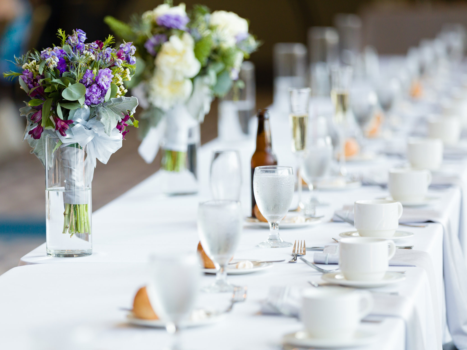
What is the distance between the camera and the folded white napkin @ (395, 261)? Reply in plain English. The camera sees the folded white napkin @ (395, 261) at a depth of 7.1 feet.
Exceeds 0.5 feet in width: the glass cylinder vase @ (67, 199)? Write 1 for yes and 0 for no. 0
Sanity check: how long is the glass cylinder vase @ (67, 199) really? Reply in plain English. Along its longest axis, the glass cylinder vase @ (67, 199) measures 0.8 feet.
